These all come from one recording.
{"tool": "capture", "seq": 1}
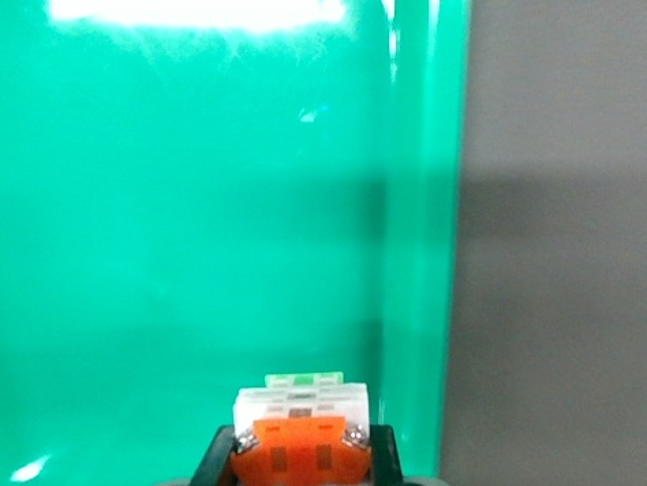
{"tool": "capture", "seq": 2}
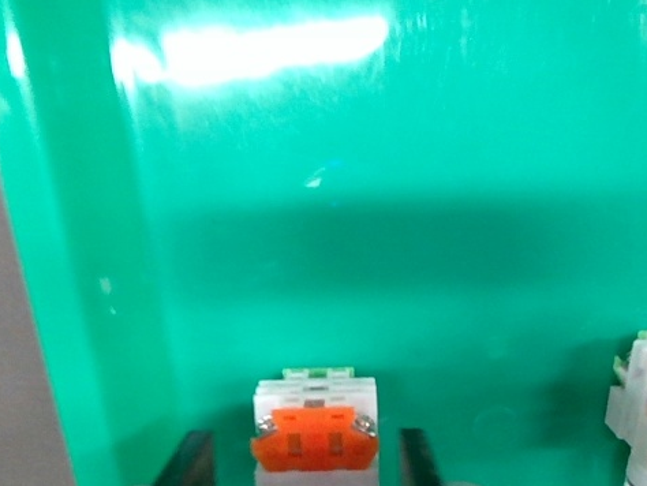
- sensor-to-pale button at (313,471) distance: 15 cm
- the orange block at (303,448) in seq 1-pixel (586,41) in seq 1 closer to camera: the orange block at (303,448) in seq 1
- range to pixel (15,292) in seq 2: 18 cm
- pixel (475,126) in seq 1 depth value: 23 cm
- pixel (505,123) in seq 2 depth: 16 cm
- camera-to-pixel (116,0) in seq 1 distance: 22 cm
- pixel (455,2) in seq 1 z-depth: 19 cm
